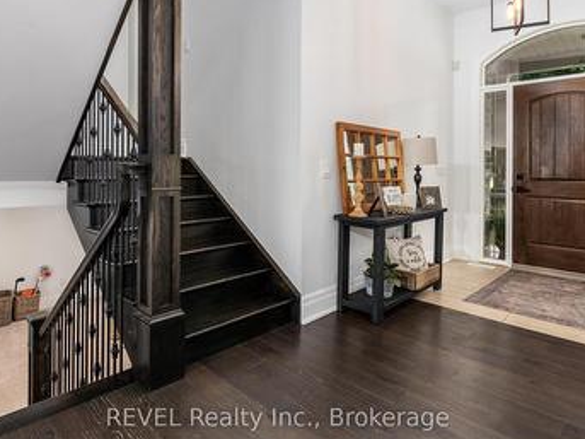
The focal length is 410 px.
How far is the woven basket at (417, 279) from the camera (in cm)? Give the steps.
Edge pixels: (398, 281), (441, 273)
Physical size ~ 35.2 cm
Apparent size = sqrt((441 - 398)**2 + (281 - 273)**2) = 44 px
Distance = focal length * physical size / apparent size = 410 * 35.2 / 44 = 328.0 cm
